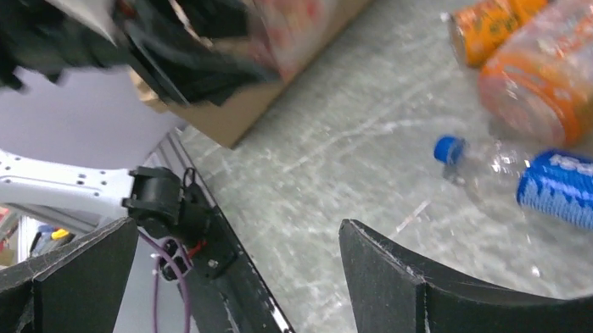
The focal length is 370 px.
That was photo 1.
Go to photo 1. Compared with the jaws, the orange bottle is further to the right in the image.
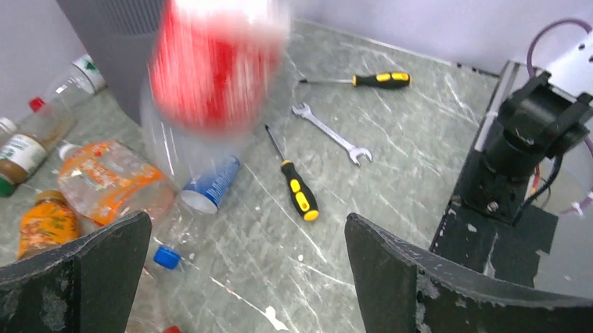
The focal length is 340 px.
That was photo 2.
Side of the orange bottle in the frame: left.
